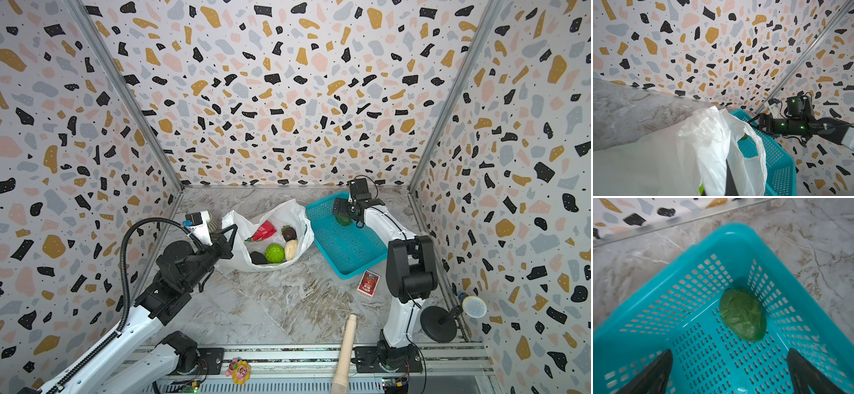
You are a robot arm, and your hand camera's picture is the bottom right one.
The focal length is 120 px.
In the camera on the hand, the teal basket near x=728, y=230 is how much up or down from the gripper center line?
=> up 81 mm
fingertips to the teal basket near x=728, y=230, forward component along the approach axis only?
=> 86 mm
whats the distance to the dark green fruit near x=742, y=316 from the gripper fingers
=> 67 mm
